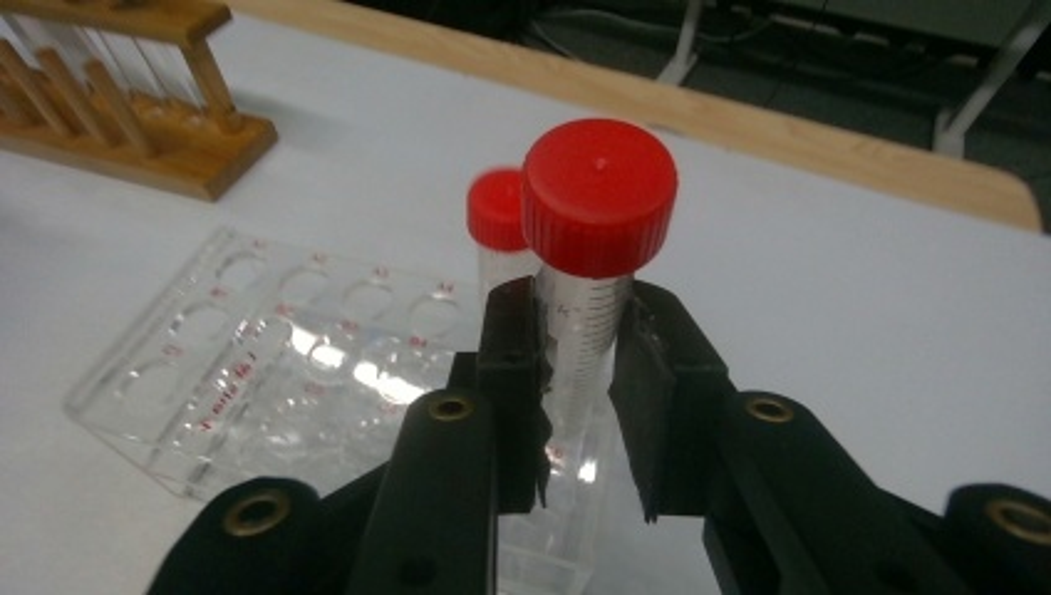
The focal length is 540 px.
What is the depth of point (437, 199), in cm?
31.9
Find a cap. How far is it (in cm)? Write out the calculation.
Position in the image: (601, 179)
Edge pixels: (598, 120), (598, 276)
Size in the image = 276 - 120 = 156 px
True size ≈ 1.8 cm
Depth = focal length × true size / size in the image = 540 × 1.8 / 156 = 6.2 cm
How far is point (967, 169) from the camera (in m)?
0.382
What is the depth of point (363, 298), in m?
0.183
